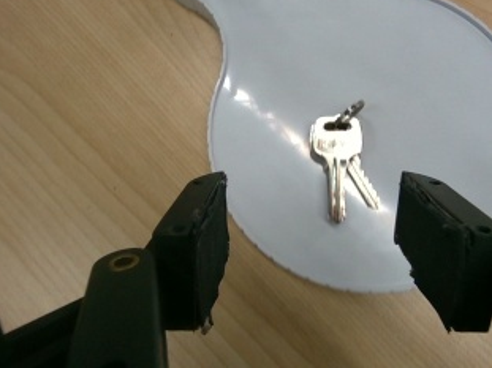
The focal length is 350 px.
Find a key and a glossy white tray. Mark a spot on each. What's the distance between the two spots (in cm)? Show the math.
Key: at (336, 141), depth ≈ 18.0 cm
Glossy white tray: at (328, 48), depth ≈ 19.6 cm
Offset across the image ≈ 5.5 cm
Depth offset = 19.6 - 18.0 = 1.6 cm
Total distance = sqrt(offset across the image^2 + depth offset^2) = sqrt(5.5^2 + 1.6^2) = 5.7 cm
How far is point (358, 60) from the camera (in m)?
0.193
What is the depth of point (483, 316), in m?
0.072
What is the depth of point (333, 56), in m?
0.195
